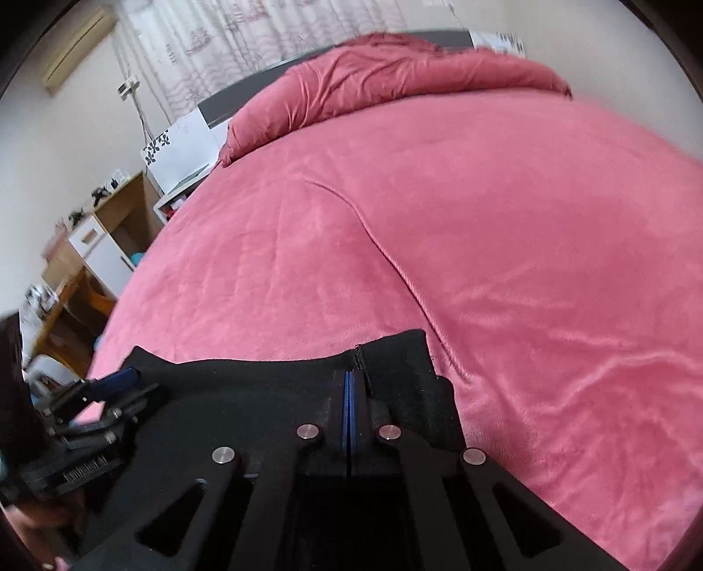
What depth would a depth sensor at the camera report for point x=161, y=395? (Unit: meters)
Around 0.172 m.
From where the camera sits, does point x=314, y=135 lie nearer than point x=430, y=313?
No
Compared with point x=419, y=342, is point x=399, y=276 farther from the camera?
Yes
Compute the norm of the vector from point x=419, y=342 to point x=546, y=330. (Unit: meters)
Roughly 0.088 m in a straight line.
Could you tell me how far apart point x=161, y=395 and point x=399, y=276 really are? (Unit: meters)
~0.217 m
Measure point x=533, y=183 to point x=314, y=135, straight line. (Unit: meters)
Straight line: 0.660 m.
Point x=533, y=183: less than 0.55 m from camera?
Yes
